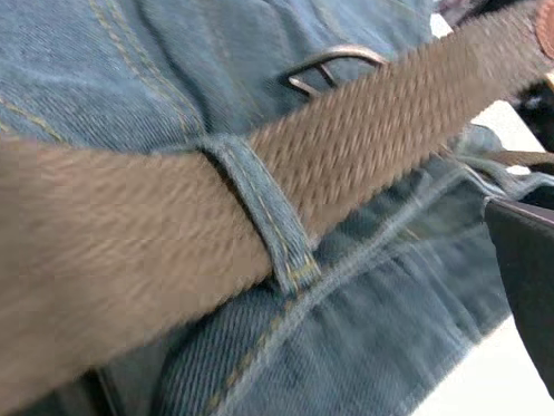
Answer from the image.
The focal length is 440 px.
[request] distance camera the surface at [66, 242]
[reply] 7.9 cm
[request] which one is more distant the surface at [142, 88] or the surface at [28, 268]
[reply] The surface at [142, 88]
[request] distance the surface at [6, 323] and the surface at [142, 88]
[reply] 6.7 cm
